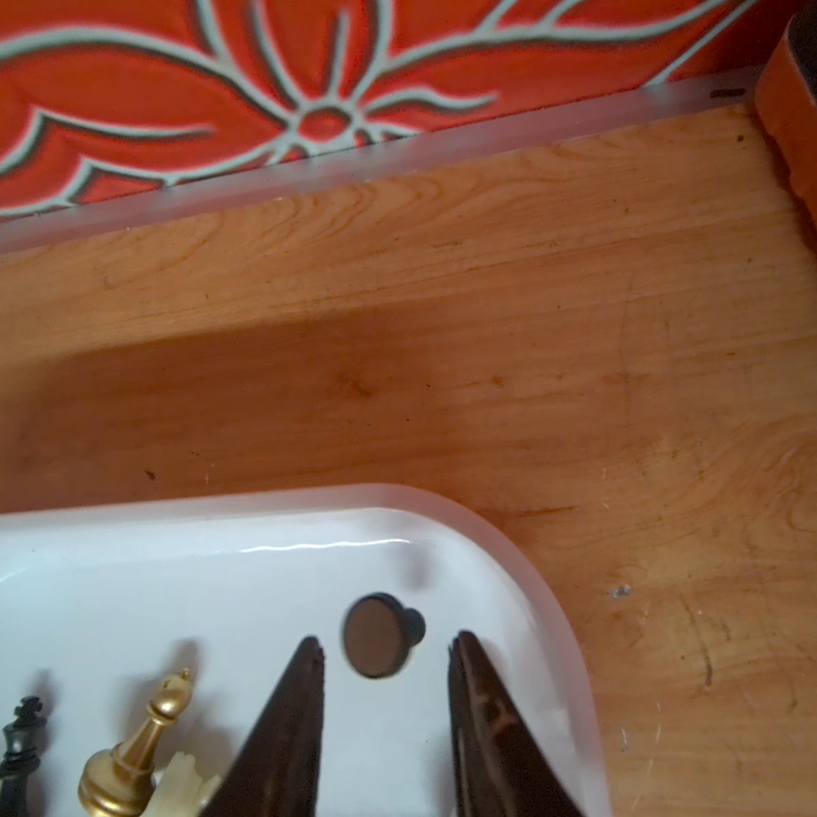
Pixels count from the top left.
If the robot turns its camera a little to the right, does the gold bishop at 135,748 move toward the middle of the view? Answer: No.
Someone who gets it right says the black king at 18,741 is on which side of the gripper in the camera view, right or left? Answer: Left.
